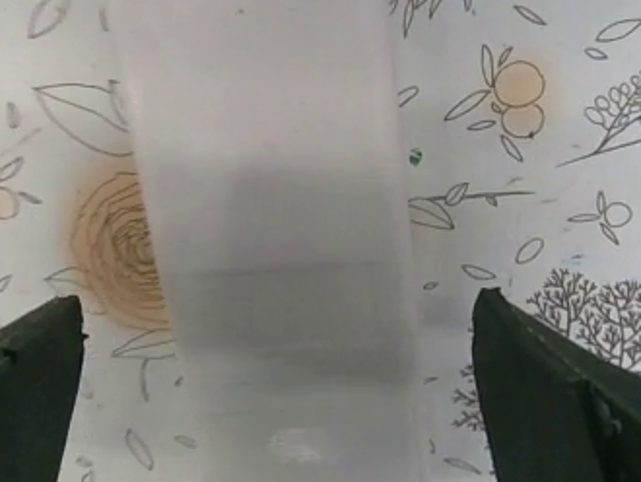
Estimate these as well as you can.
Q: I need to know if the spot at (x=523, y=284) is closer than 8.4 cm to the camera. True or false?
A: False
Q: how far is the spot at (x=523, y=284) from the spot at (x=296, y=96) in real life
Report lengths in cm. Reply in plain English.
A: The Euclidean distance from the spot at (x=296, y=96) to the spot at (x=523, y=284) measures 7.1 cm.
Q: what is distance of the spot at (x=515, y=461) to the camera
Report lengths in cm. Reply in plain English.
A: The spot at (x=515, y=461) is at a depth of 12.7 cm.
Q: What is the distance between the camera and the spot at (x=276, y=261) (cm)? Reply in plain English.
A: From the viewpoint of this photo, the spot at (x=276, y=261) is 15.5 cm away.
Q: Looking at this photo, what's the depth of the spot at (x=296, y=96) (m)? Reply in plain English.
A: The spot at (x=296, y=96) is at a depth of 0.143 m.
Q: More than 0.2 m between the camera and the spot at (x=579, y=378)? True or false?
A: False
